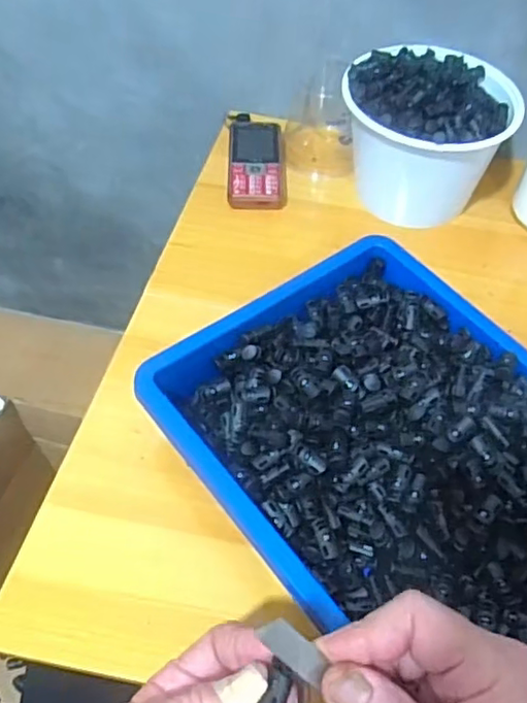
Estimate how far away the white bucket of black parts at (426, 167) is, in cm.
62.7
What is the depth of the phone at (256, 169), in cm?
66.7
